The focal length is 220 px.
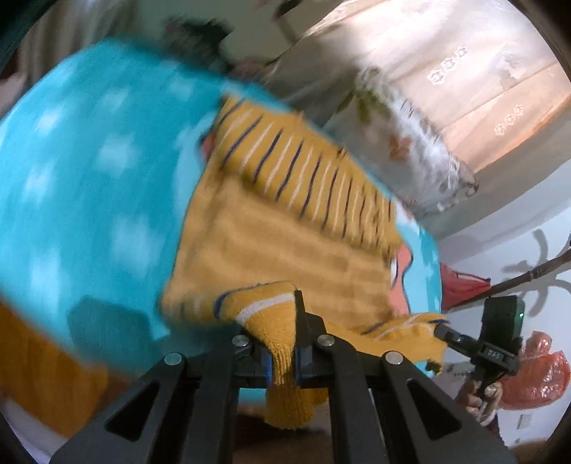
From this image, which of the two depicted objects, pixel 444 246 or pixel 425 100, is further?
pixel 444 246

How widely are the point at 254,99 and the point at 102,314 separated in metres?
0.41

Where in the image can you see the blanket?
(89, 186)

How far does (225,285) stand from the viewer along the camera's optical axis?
8.00 inches

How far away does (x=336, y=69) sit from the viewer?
13.15 inches

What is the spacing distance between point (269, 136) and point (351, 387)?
0.32 m

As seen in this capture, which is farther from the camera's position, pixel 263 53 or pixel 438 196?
pixel 438 196

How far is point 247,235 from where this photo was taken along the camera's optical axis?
0.24 m

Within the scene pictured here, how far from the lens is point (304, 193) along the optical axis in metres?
0.30

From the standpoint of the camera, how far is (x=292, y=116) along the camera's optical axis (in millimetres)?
377

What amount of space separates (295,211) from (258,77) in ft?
0.96

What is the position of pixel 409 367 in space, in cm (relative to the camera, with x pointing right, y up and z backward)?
(4.4, -4.5, -5.7)

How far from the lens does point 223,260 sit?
0.21 m

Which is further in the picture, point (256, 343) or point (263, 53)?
point (263, 53)

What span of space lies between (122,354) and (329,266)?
0.27 meters

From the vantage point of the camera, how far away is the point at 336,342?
0.07m

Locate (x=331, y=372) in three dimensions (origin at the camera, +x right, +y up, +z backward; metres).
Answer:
(0.017, -0.046, -0.064)

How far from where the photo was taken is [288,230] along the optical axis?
278 mm
